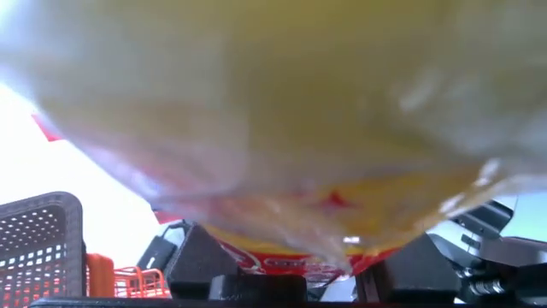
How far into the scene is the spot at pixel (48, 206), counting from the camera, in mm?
About 338 mm
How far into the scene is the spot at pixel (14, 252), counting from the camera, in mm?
About 352 mm
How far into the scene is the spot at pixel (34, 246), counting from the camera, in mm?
About 355 mm
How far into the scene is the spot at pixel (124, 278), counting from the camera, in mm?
About 508 mm
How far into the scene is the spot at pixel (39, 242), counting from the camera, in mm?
About 356 mm
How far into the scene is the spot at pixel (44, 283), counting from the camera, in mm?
About 345 mm
